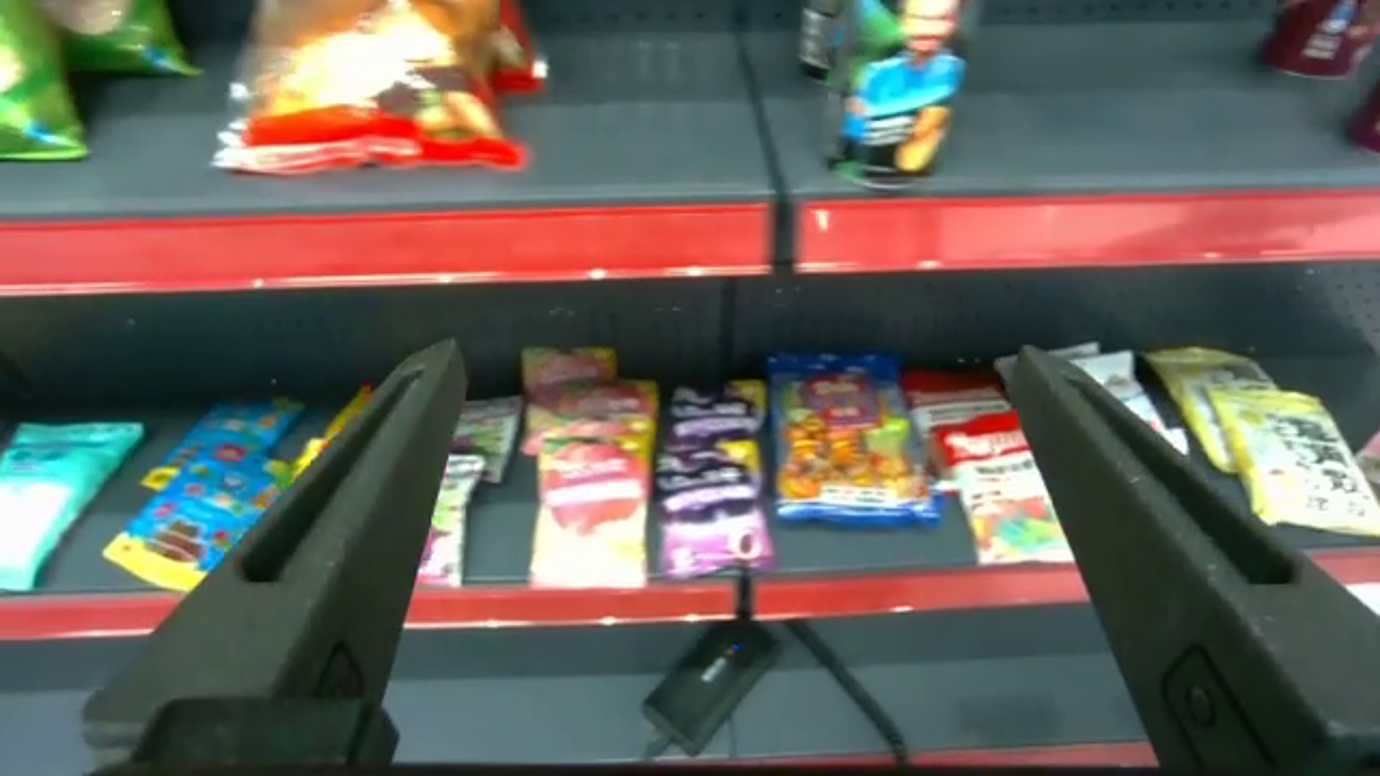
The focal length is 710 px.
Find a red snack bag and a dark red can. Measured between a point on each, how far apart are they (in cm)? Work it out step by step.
Red snack bag: pixel (361, 89), depth ~ 41.7 cm
Dark red can: pixel (1320, 42), depth ~ 52.1 cm
Gap across the image ~ 66.3 cm
Depth gap = 52.1 - 41.7 = 10.4 cm
Straight-line distance = sqrt(gap across the image**2 + depth gap**2) = sqrt(66.3**2 + 10.4**2) = 67.1 cm
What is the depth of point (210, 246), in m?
0.400
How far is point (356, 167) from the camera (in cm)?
43.4
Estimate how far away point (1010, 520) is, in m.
0.727
